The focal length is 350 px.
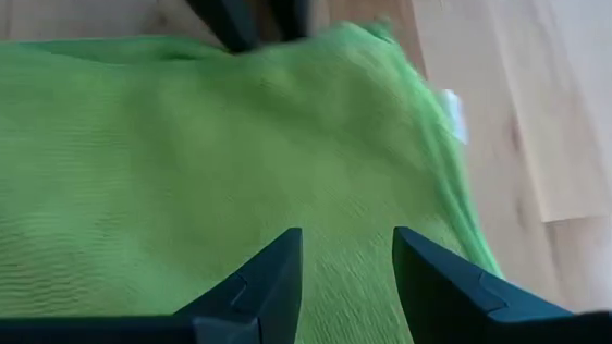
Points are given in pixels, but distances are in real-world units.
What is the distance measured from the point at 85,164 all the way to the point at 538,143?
204mm

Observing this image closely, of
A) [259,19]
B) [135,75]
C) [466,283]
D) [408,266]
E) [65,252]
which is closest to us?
[466,283]

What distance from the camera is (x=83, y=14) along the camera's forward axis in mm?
156

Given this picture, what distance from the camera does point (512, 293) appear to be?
2.51 inches

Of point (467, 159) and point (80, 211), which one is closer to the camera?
point (80, 211)

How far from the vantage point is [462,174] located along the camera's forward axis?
156 mm

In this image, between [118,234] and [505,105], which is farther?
[505,105]

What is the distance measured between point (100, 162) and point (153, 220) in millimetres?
29

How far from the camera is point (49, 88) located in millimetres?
138

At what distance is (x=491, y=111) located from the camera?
0.17 meters

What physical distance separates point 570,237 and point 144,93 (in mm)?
202

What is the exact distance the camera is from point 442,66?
177 mm

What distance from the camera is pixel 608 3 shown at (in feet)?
0.68

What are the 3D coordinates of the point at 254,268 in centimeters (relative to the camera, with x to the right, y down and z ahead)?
(-1.1, 2.1, 7.6)

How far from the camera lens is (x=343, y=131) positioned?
15.9cm

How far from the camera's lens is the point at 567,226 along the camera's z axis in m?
0.17

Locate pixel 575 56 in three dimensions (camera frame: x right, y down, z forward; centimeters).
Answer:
(15.0, -6.5, 19.3)

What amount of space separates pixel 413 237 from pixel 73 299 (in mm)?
112

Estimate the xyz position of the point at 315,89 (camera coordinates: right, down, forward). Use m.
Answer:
(0.004, -0.034, 0.149)

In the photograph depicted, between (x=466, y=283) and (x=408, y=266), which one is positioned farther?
(x=408, y=266)

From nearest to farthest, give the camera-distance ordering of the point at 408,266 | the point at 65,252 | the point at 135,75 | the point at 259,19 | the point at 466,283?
the point at 466,283 → the point at 408,266 → the point at 65,252 → the point at 135,75 → the point at 259,19

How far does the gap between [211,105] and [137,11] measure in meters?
0.06

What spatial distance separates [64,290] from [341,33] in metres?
0.15
